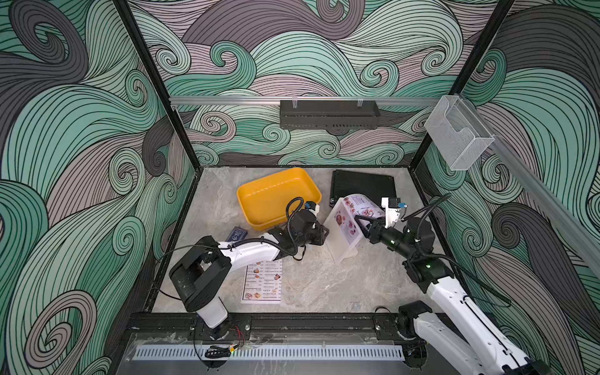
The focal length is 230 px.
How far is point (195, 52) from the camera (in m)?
0.833
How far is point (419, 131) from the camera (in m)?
1.114
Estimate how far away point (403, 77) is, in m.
0.918
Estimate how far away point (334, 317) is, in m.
0.780
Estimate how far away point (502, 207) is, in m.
0.750
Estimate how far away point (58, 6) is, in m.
0.545
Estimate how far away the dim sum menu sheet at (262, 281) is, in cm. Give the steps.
Endpoints: (243, 281), (282, 281)
Physical size: about 14.4 cm
Apparent size = 282 - 243 = 39 px
Depth = focal length * physical size / apparent size = 230 * 14.4 / 39 = 84.9 cm
